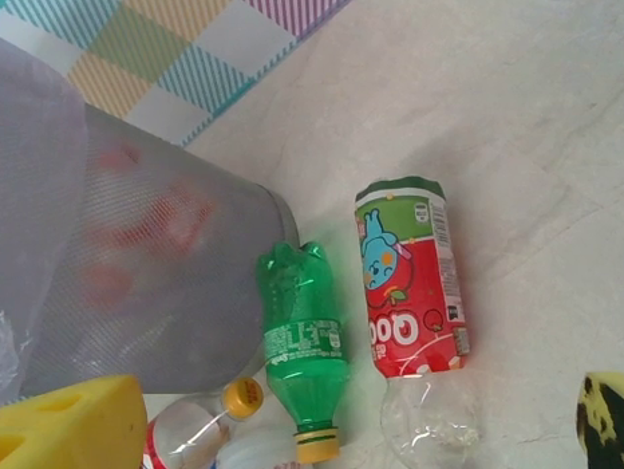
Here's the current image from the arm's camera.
(1) Sideways move to line up with the green bottle near (300, 339), please. Use a full sentence.
Solution: The lateral shift required before the jaws line up with the green bottle near (300, 339) is 0.039 meters to the left.
(2) Compute the lateral displacement of the red-labelled bottle near (411, 283) from the center of the fingertips. Use a full sentence.
Solution: Seen from the wrist camera, the red-labelled bottle near (411, 283) is offset from the fingertips by 0.034 meters to the right.
(3) Question for the scene: gripper goes 0.28 meters ahead in its facing direction — is the green bottle near (300, 339) still beyond it? Reply YES or NO.
Solution: NO
